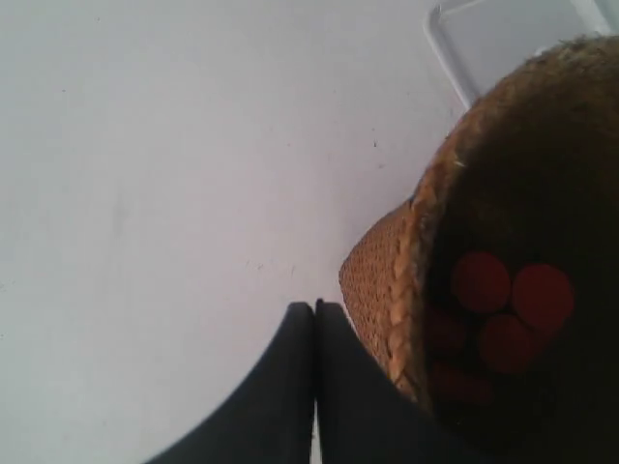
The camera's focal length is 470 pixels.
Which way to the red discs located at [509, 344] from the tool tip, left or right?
Right.
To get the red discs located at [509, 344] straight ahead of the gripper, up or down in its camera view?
Down.
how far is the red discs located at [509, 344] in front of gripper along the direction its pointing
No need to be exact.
0.21 m.
